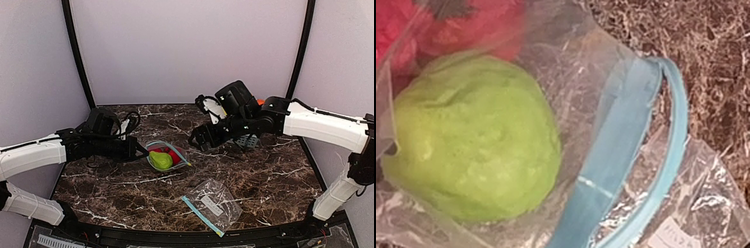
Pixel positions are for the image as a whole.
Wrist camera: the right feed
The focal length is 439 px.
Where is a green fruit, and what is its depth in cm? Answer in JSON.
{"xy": [476, 135], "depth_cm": 15.0}
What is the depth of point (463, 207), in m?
0.153
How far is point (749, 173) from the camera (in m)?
0.456
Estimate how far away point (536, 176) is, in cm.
16.1
